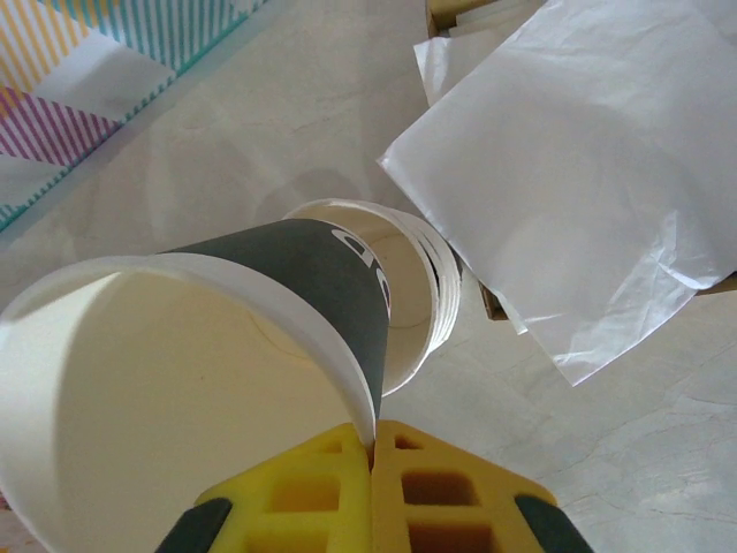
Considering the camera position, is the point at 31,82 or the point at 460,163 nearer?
the point at 460,163

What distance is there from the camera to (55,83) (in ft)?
1.26

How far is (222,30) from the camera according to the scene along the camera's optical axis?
413 millimetres

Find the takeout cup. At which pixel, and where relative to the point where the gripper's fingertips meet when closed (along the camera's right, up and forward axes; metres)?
(288, 277), offset (-0.017, 0.035, 0.002)

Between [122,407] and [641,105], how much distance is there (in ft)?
1.03

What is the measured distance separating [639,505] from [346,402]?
34.8 cm

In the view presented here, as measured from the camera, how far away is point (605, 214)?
267 millimetres

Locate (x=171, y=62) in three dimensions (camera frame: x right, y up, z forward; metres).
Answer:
(-0.180, 0.202, 0.421)

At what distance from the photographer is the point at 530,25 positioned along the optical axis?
0.28m

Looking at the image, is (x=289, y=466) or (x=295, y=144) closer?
(x=289, y=466)

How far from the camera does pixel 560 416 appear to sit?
33.6 centimetres

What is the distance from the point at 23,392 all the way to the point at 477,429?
321mm

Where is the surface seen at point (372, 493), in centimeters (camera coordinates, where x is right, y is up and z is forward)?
(0.1, -3.1, 6.4)

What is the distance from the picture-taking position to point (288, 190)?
0.40 metres

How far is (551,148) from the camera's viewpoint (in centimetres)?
28.5

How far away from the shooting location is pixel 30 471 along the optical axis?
10.2cm

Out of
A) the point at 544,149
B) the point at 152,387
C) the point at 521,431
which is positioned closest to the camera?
the point at 152,387
